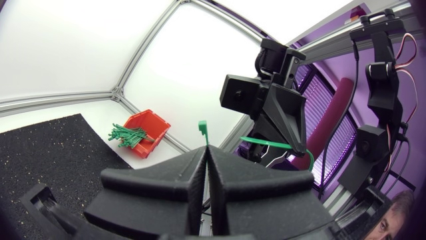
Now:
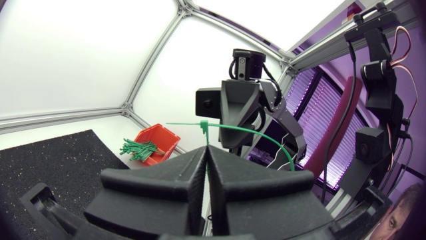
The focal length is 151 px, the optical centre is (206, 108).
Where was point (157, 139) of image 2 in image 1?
[147, 125]
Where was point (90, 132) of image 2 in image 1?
[78, 116]
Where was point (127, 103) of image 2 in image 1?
[118, 88]
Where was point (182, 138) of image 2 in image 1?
[172, 125]
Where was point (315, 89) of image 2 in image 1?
[308, 86]
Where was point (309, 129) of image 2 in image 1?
hidden
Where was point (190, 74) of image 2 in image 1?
[183, 60]
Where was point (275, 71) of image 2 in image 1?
hidden
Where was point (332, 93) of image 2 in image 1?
[324, 92]
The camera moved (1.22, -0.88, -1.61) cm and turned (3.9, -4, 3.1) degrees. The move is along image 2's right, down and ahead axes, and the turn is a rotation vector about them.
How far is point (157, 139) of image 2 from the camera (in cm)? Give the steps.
Match in image 1: (147, 125)
Lens distortion: too large to triangulate
Estimated depth ≈ 74.7 cm
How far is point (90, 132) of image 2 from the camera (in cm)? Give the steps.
Match in image 1: (78, 116)
Lens distortion: too large to triangulate
Estimated depth ≈ 48.4 cm
